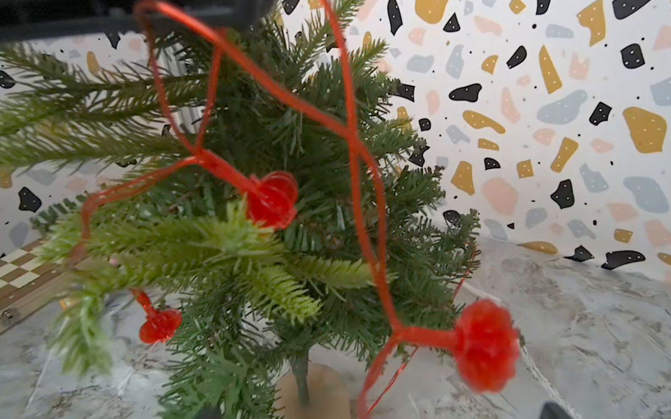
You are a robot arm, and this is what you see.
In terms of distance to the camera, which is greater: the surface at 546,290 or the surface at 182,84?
The surface at 546,290.
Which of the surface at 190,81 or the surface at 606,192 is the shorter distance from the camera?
The surface at 190,81.
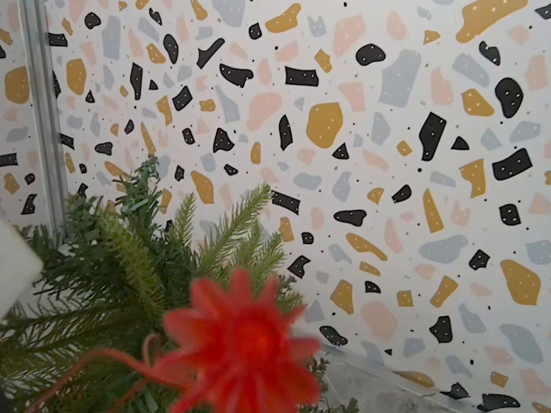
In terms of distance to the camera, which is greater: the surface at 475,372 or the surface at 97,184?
The surface at 97,184.
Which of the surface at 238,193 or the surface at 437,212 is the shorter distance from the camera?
The surface at 437,212.
